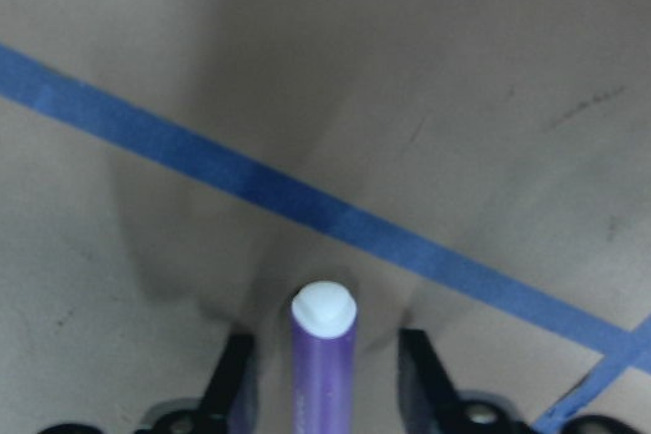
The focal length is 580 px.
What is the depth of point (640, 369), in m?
0.172
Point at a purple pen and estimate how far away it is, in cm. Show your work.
Position in the image: (322, 307)
Edge pixels: (293, 367), (352, 367)
Apparent size = 352 - 293 = 59 px
True size ~ 1.4 cm
Depth = focal length * true size / apparent size = 580 * 1.4 / 59 = 13.8 cm
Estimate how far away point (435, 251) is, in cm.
14.0
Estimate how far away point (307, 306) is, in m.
0.136
